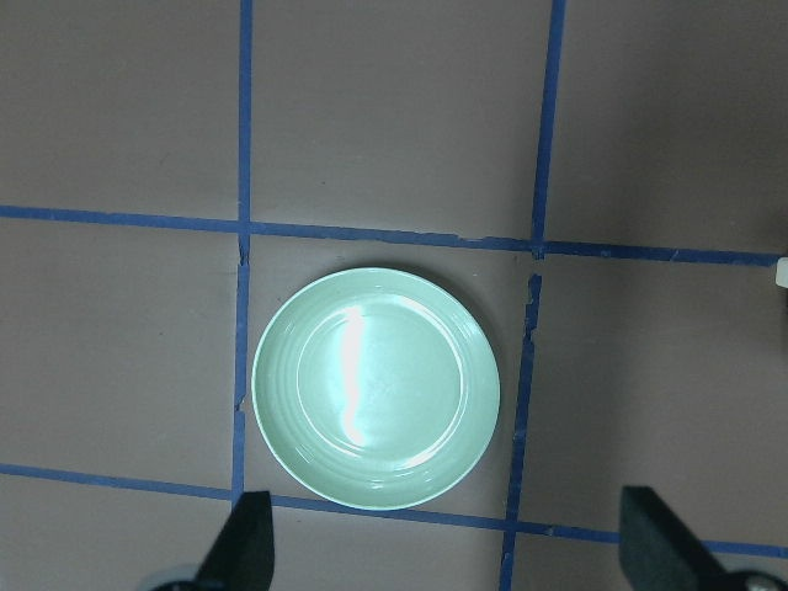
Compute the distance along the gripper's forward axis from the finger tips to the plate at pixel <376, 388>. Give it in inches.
12.5 in
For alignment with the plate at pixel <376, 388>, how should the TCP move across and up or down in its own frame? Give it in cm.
3.1 cm to the left, 5.4 cm down
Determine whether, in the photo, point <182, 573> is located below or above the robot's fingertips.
below
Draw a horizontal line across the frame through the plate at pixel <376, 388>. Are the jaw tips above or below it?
below
